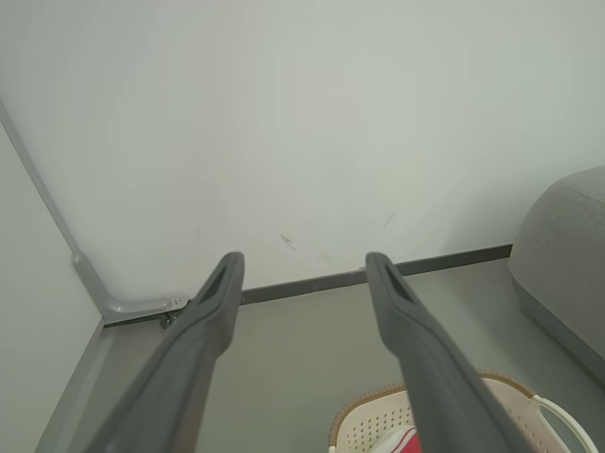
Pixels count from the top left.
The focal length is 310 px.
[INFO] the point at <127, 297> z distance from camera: 814 mm
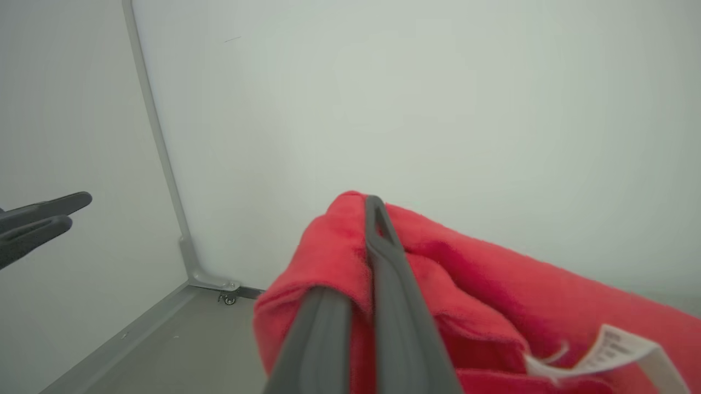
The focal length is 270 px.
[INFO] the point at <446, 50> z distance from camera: 562 mm
